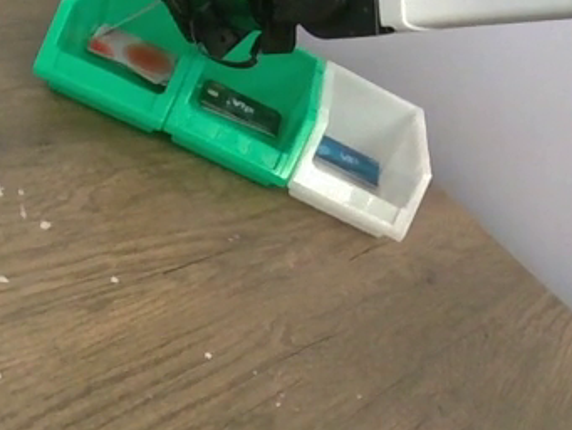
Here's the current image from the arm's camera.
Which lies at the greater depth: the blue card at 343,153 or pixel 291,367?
the blue card at 343,153

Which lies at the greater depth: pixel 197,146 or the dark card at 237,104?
the dark card at 237,104

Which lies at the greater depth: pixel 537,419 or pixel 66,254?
pixel 537,419

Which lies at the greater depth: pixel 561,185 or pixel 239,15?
pixel 561,185

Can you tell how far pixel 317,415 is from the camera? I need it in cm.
45.2 cm

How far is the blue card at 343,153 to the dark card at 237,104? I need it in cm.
12.7 cm

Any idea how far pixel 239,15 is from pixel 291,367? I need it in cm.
26.2 cm

